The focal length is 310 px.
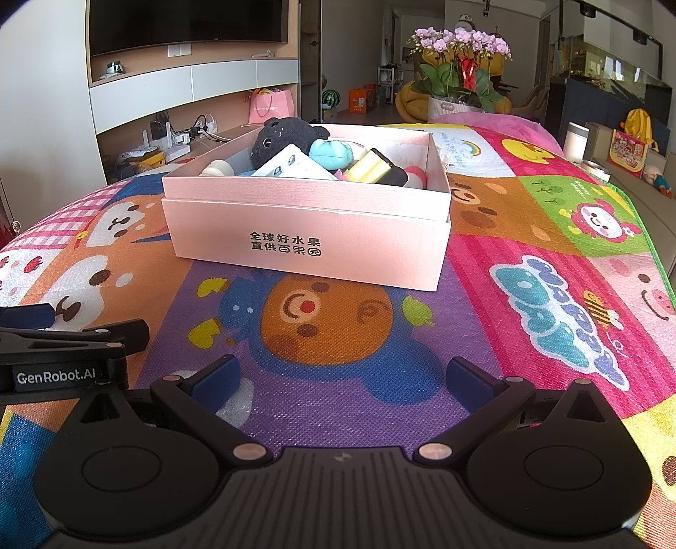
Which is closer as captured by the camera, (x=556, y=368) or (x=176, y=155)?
(x=556, y=368)

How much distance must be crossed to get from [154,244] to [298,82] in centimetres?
232.9

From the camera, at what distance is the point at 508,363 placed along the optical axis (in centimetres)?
15.4

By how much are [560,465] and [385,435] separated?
0.298 feet

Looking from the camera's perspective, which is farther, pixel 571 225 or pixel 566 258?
pixel 571 225

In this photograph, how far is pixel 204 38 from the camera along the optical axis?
117.5 centimetres

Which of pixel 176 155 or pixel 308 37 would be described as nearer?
pixel 176 155

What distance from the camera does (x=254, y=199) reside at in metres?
0.184

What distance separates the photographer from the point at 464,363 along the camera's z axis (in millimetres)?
113

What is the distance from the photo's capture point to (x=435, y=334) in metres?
0.173

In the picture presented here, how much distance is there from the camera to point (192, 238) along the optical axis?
0.211 metres

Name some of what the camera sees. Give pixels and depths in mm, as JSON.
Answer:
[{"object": "colourful mat", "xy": [549, 254], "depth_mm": 269}, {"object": "dark grey plush toy", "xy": [280, 137], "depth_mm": 265}, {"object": "pink bag", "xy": [272, 106], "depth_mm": 1941}, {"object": "teal toy", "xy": [333, 152], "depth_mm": 276}, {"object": "white cylinder", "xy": [576, 142], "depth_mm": 617}, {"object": "pink cardboard box", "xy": [312, 249], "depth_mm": 196}]

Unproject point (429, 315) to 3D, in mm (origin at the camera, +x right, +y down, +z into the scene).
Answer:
(52, 19, 185)

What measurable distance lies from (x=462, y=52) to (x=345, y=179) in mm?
1088

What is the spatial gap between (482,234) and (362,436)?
217 mm

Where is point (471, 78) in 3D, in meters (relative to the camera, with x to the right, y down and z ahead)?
(0.488, -0.780, 0.933)

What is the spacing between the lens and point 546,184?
391 millimetres

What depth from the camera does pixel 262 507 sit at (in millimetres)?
41
